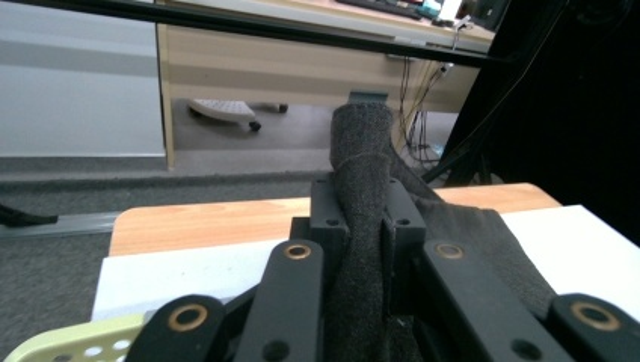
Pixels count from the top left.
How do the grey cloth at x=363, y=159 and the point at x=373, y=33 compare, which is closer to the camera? grey cloth at x=363, y=159
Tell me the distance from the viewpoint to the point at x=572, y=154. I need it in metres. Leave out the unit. 1.3
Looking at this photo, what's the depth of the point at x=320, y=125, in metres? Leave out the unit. 2.1
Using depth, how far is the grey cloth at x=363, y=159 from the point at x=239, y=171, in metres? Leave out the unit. 1.5
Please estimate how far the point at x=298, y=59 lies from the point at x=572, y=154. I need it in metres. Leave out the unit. 1.2
